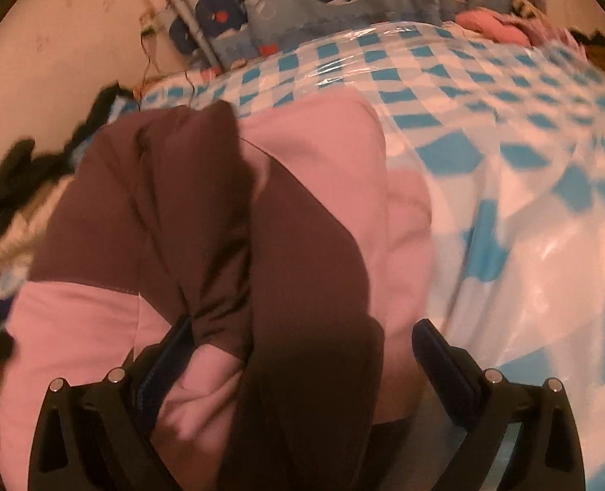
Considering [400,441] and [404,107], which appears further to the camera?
[404,107]

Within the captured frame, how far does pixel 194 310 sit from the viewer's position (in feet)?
0.331

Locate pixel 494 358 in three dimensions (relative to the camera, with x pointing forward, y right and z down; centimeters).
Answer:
(8.1, 8.5, 5.0)

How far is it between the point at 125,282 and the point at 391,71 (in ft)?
1.838

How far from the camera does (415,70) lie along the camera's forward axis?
0.403m

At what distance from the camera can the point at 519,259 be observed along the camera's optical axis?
0.334 ft

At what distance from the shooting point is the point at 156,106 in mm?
622

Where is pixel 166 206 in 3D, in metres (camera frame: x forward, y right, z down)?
(0.110, -0.066, -0.019)

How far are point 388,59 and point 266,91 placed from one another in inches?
12.16

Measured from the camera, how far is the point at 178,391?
0.288ft

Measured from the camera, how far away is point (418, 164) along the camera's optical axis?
203mm

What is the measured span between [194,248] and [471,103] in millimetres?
396

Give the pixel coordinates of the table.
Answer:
(534, 223)

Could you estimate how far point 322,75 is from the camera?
494mm

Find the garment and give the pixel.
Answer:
(297, 244)

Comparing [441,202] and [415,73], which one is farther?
[415,73]

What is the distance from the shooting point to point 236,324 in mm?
100

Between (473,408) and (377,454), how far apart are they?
6.0 centimetres

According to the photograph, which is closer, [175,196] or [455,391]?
[455,391]
